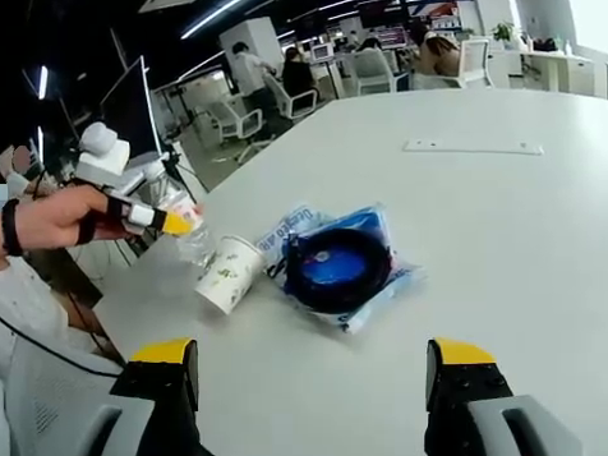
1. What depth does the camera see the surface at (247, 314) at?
Roughly 29.5 cm from the viewpoint.
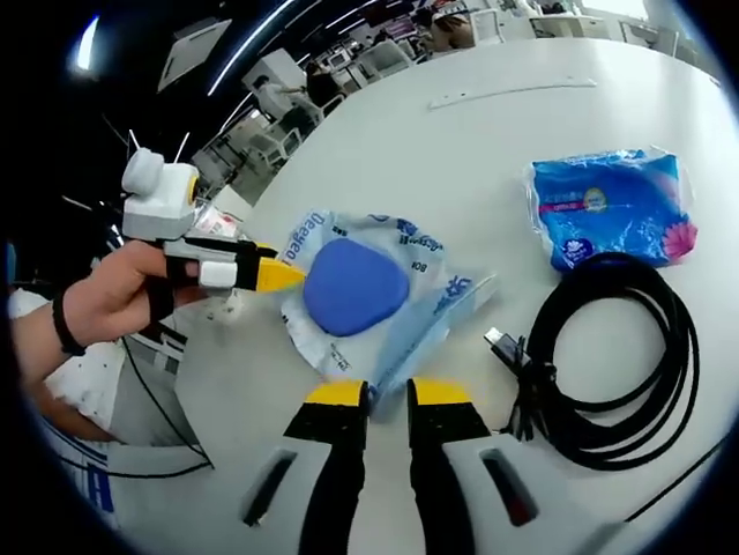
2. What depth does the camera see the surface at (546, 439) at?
Roughly 6.9 cm from the viewpoint.
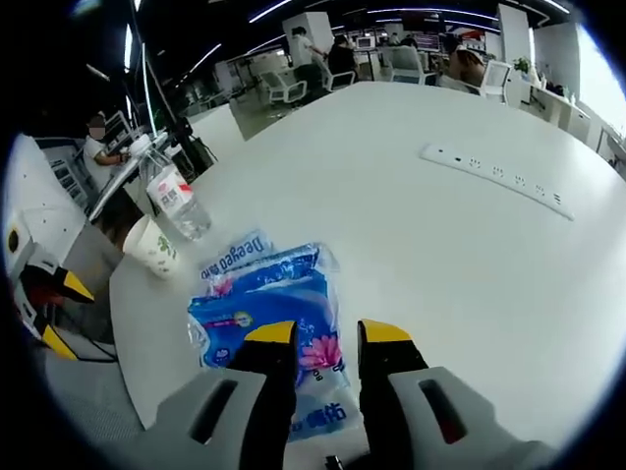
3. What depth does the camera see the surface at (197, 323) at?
Roughly 15.3 cm from the viewpoint.
